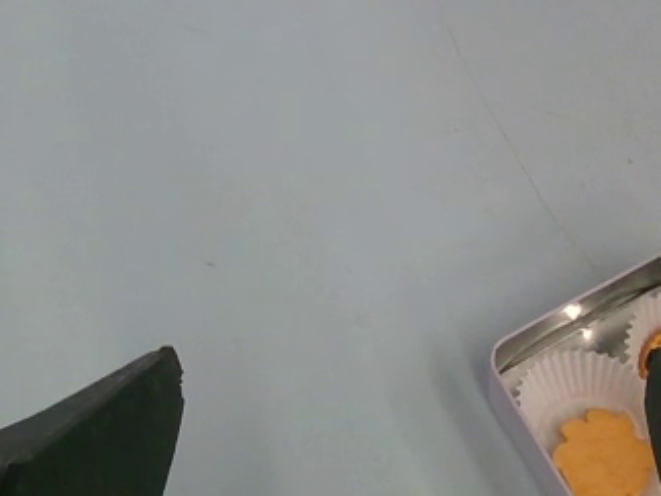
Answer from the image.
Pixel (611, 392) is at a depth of 34 centimetres.
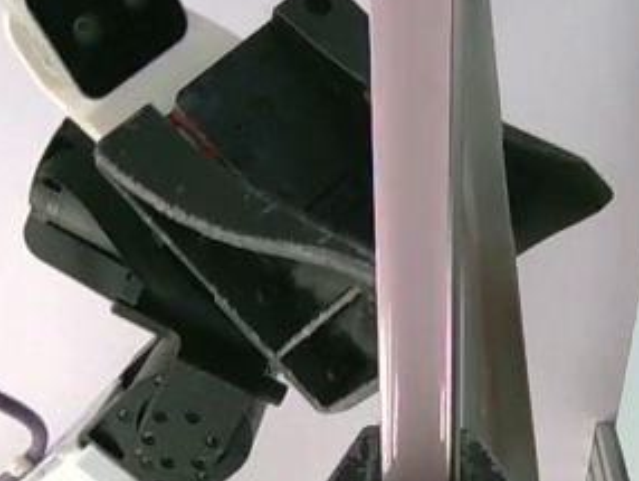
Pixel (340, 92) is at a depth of 27 centimetres.
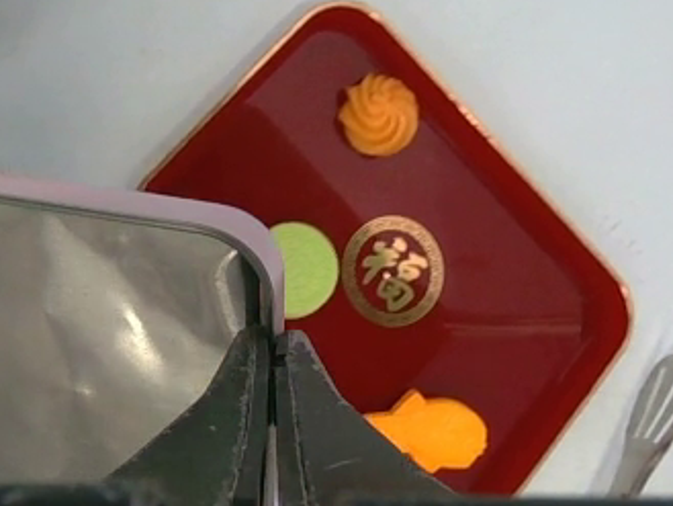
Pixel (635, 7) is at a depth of 47 centimetres.
